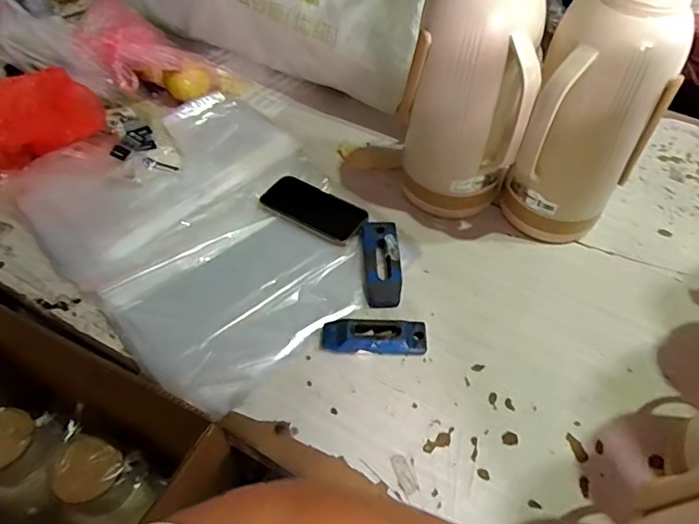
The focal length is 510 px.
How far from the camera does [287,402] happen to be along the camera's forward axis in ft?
2.03

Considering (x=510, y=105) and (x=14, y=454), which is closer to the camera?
(x=510, y=105)

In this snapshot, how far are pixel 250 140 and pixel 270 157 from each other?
57 millimetres

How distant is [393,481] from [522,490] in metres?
0.14

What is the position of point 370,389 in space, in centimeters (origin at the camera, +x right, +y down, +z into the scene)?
(2.6, 15.6, 62.6)

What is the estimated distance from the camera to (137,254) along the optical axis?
0.73 m

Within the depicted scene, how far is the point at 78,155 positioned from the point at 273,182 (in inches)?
12.34

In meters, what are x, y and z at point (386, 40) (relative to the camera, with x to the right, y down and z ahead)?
(0.064, -0.380, 0.871)

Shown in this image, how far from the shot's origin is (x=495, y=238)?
2.604 feet

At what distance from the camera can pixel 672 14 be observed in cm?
53.2

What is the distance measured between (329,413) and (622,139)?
0.49 meters

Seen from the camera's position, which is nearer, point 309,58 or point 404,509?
point 404,509

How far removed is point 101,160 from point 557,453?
0.79 metres

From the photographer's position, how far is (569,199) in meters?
0.71

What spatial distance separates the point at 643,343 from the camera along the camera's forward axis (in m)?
0.68

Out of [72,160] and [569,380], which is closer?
[569,380]

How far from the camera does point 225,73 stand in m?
1.03

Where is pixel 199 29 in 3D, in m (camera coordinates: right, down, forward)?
(-0.298, -0.466, 1.044)

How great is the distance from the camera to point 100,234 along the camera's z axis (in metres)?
0.76

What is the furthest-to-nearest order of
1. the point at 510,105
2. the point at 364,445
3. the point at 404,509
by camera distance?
the point at 510,105 > the point at 364,445 > the point at 404,509

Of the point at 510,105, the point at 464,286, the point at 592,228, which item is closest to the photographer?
the point at 510,105

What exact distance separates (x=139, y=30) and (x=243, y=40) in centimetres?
19.7

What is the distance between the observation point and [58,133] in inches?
34.22
